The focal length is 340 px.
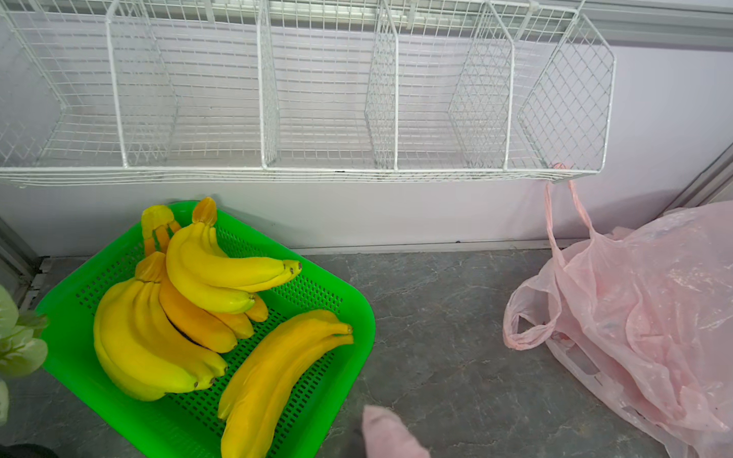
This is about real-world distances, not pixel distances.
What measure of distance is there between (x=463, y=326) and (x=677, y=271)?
0.338 metres

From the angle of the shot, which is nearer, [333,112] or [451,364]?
[333,112]

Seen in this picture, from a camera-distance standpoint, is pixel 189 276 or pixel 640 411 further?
pixel 640 411

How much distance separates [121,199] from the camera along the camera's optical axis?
52.0 centimetres

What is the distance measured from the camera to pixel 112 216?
1.767 feet

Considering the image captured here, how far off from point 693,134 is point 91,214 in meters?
0.980

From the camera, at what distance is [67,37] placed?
0.364m

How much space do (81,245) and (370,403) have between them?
0.534 metres

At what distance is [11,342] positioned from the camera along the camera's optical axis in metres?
0.243

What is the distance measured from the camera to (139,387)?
0.390 m

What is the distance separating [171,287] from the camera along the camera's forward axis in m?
0.471

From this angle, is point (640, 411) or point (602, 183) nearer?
point (640, 411)

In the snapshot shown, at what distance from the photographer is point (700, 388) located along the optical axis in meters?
0.466

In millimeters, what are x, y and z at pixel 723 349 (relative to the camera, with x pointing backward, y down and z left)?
(-499, 165, -517)

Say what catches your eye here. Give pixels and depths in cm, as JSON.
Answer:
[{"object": "green basket", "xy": [360, 344], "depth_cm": 43.0}]

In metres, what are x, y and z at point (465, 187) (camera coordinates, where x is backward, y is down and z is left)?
(-0.596, -0.065, -0.170)

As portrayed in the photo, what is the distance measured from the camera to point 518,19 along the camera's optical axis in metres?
0.385

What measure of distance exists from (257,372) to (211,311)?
0.407ft
